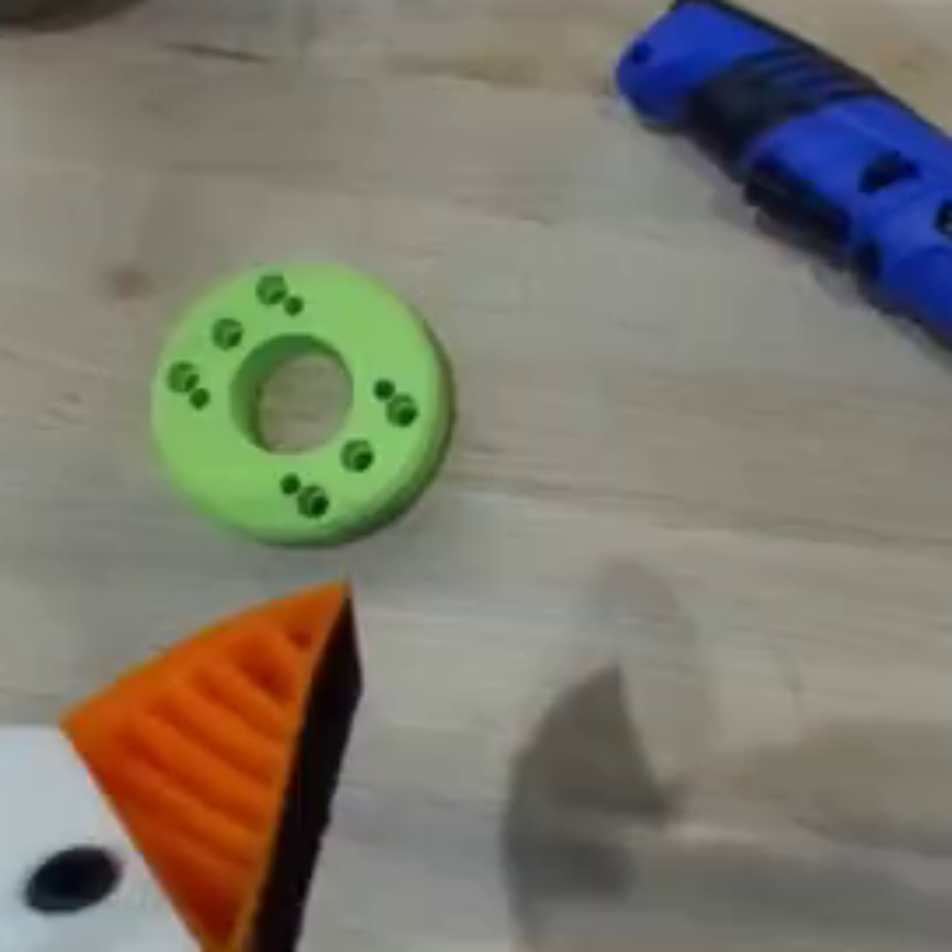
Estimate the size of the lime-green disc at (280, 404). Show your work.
Real span ≈ 9.1 cm
Edge pixels: (152, 404), (449, 404)
Span in the image = 449 − 152 = 297 px
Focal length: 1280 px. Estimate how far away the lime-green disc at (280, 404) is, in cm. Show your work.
Distance = focal length × real span ÷ span in the image = 1280 × 9.1 ÷ 297 = 39.2 cm
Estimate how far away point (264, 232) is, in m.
0.421
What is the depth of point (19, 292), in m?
0.421
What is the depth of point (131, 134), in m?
0.429
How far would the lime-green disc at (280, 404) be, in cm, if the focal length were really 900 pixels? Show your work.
Distance = focal length × real span ÷ span in the image = 900 × 9.1 ÷ 297 = 27.6 cm
